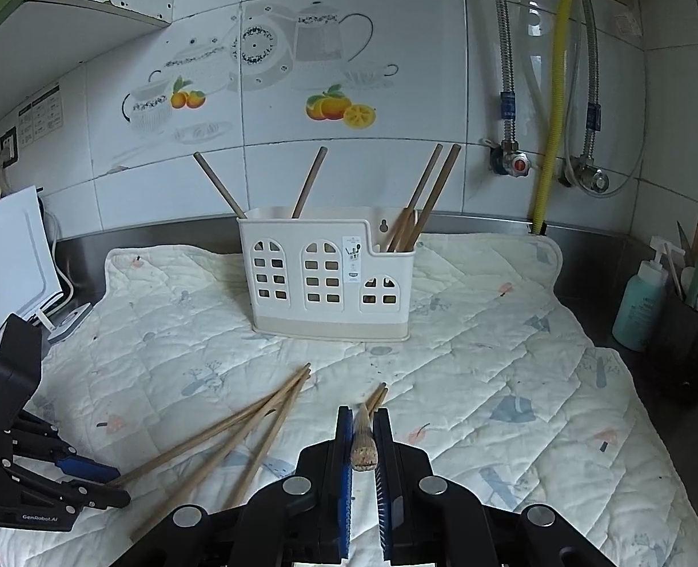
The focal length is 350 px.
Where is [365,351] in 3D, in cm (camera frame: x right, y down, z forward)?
(1.8, 7.4, 38.2)

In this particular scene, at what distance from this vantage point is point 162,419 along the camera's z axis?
283 mm

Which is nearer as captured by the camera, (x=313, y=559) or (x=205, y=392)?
(x=313, y=559)

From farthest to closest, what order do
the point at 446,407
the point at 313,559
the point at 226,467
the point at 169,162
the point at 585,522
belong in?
1. the point at 169,162
2. the point at 446,407
3. the point at 226,467
4. the point at 585,522
5. the point at 313,559

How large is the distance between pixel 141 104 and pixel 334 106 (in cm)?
33.3

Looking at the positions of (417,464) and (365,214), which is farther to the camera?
(365,214)

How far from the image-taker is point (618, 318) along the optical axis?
0.40 meters

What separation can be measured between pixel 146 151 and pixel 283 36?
29.5 centimetres

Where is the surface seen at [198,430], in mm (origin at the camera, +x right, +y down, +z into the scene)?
(-137, 128, 275)

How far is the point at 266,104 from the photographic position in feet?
1.54

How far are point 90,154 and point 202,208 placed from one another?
284 mm

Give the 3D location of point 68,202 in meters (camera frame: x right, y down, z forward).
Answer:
(-0.581, -0.194, 0.549)

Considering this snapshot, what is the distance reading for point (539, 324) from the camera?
420mm

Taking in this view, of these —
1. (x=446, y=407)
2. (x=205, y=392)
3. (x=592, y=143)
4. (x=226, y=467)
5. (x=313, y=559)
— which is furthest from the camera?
(x=592, y=143)

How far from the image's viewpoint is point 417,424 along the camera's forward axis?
0.918 feet

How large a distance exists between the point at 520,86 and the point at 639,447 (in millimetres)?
490

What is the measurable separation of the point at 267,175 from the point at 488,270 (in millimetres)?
365

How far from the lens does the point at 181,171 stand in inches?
20.49

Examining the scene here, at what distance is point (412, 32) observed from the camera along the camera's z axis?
16.05 inches

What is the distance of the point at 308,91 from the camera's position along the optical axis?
0.46 metres

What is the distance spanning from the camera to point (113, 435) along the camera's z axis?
25.8 cm

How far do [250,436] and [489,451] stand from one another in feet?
0.66

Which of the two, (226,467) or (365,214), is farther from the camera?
(365,214)
